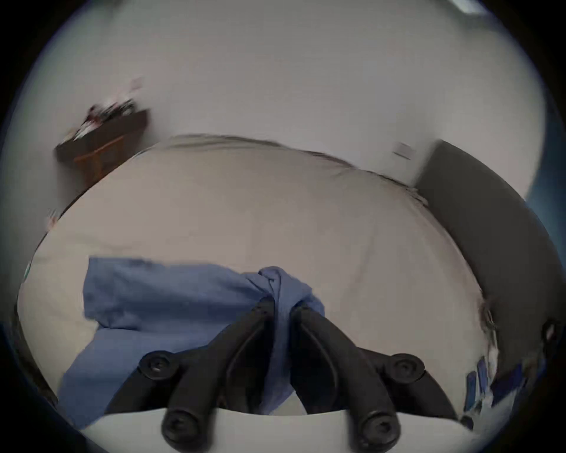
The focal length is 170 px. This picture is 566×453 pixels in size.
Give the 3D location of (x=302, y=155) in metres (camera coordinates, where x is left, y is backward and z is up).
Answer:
(-0.128, -1.028, 0.468)

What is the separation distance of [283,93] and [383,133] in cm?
72.6

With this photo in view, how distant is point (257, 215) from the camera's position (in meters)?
0.49

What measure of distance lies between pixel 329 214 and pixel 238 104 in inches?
36.77

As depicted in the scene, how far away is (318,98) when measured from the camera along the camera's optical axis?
2.727ft

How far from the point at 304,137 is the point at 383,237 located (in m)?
0.83

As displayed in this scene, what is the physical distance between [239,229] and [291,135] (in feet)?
2.84

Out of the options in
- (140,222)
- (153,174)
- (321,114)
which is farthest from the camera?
(321,114)

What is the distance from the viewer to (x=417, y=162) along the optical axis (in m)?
0.99

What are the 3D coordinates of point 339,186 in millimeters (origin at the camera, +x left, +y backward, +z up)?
(-274, -779, 199)

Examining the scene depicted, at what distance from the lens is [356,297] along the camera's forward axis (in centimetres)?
34.8

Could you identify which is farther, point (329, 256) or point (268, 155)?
point (268, 155)

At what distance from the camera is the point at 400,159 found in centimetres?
101.9

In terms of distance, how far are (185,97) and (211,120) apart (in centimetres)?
29.0

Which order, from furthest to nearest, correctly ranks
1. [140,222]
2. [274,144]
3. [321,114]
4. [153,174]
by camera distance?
[274,144]
[321,114]
[153,174]
[140,222]

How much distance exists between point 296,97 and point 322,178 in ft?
1.89

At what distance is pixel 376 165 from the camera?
108.1cm

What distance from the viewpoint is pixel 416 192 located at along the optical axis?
42.35 inches

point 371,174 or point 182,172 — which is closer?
point 182,172

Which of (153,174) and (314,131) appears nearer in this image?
(153,174)

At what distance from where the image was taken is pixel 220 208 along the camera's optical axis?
1.595 feet

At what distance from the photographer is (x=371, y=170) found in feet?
3.67

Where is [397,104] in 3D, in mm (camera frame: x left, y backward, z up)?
(-770, -751, 823)
